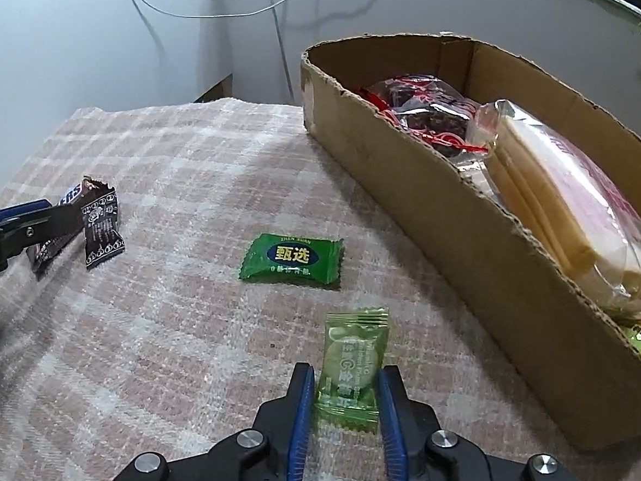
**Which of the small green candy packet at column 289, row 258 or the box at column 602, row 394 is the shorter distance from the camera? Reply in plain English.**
Closer: the box

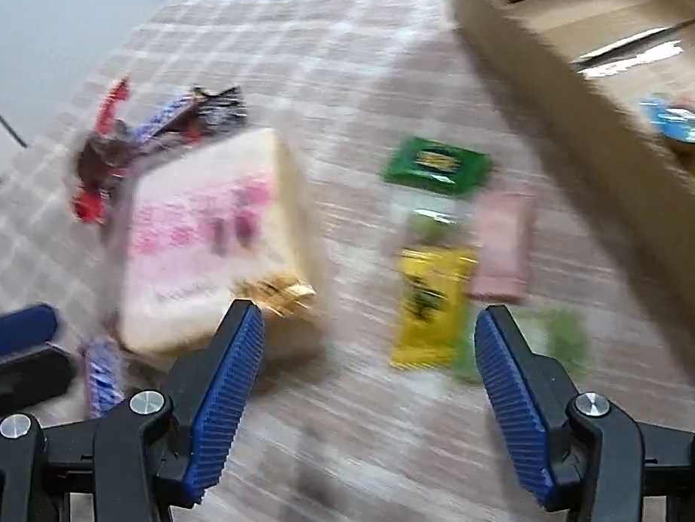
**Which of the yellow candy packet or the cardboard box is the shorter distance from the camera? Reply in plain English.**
Closer: the yellow candy packet

